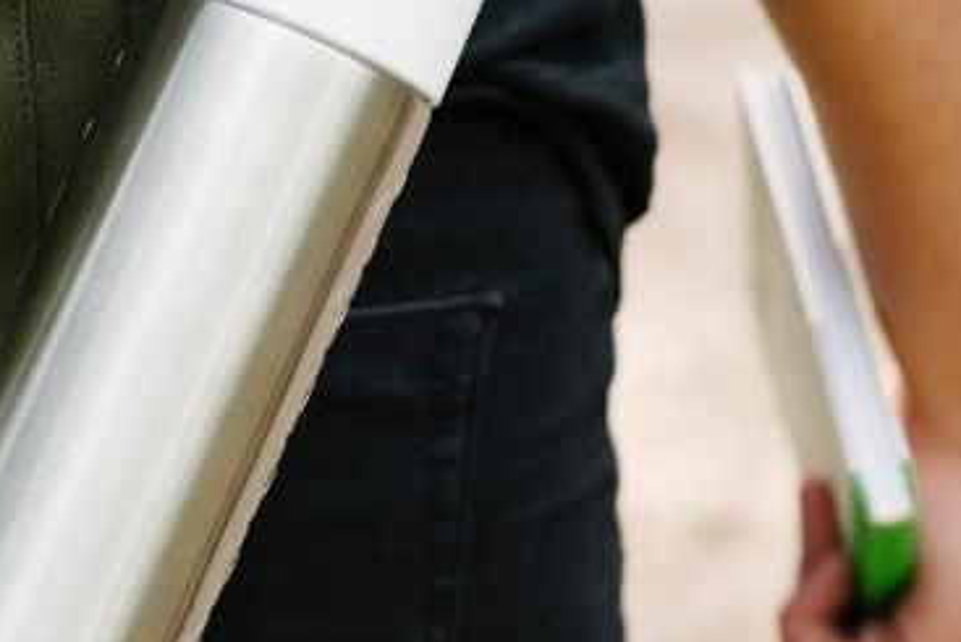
Query: From this vantage point, how far off is the book at 823,339? [centimetres] Number only.
Result: 133.0
Query: From this vantage point, how far off is the bottle hanging from carabiner at 234,150? [centimetres] Number only.
Result: 97.9
Query: From this vantage point, how far off is point 87,43? [centimetres] Number only.
Result: 102.2
Query: From this vantage point, how far off is point 242,129? [centimetres] Number only.
Result: 97.9
Query: From this vantage point, how far off is point 383,507? [centimetres] Number only.
Result: 112.3
Query: From this vantage point, how far off is point 375,352? [centimetres] Number only.
Result: 111.7
Query: The book at 823,339 and the bottle hanging from carabiner at 234,150: distance? [centimetres] Number only.
Result: 38.7
